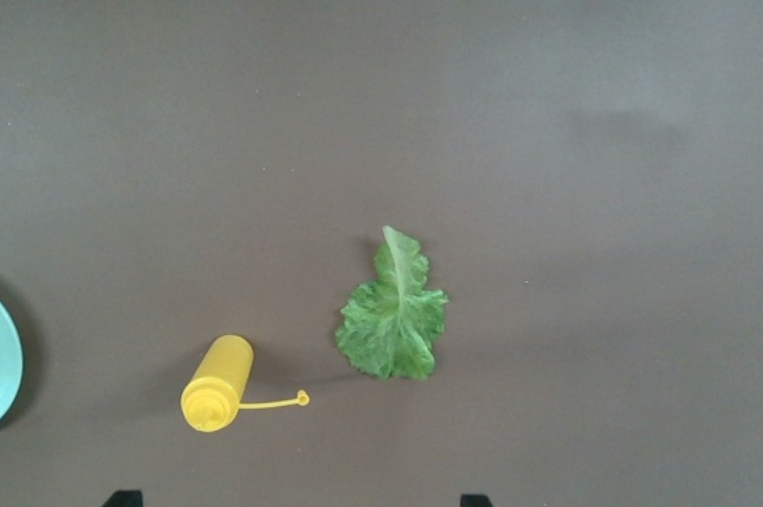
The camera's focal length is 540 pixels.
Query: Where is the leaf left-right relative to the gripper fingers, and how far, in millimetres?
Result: 68 mm right
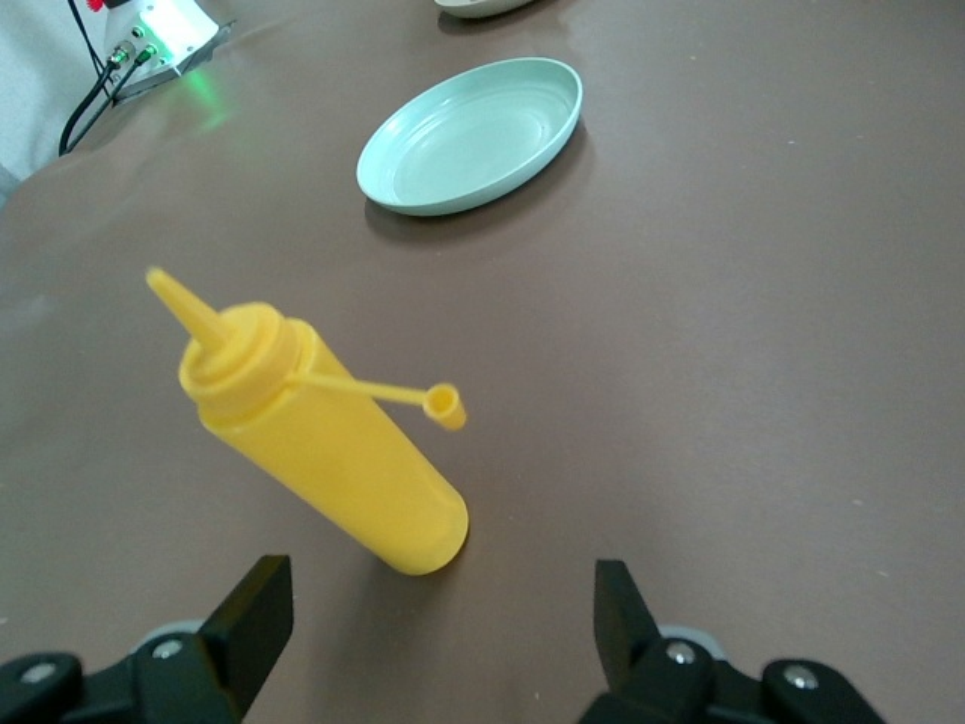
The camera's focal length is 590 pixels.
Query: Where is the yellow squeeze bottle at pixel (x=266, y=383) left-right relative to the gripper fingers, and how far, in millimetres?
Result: 55 mm left
